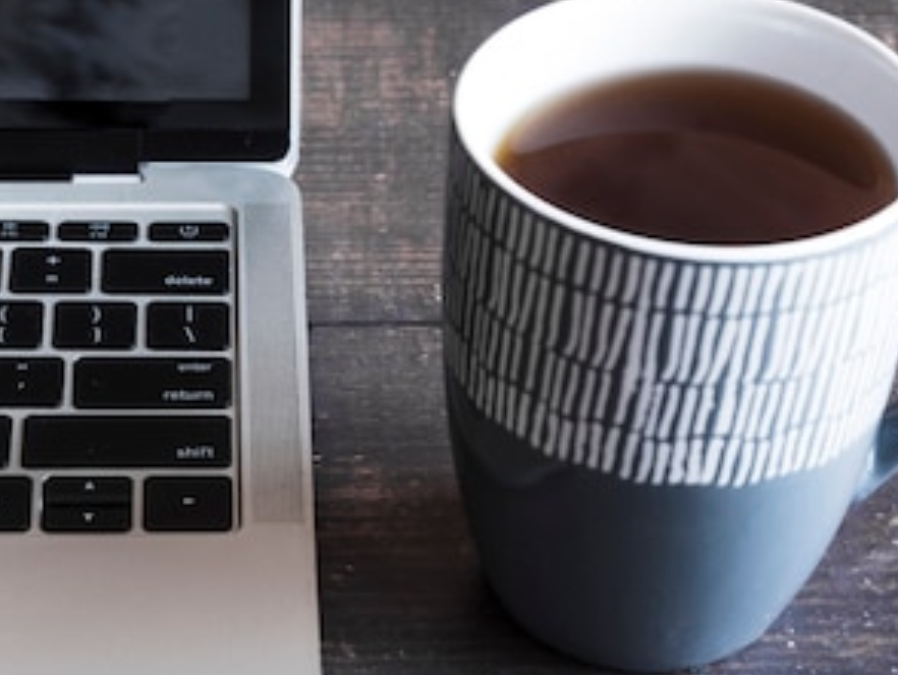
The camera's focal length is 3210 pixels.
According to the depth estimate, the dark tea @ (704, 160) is 580 mm from the camera.
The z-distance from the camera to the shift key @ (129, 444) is 627 mm.
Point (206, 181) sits 681 mm from the camera.
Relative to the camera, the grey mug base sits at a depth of 571 mm.
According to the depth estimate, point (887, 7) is 787 mm from the camera.
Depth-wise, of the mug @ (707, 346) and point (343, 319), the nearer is the mug @ (707, 346).
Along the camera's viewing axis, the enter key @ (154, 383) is 639 mm out.
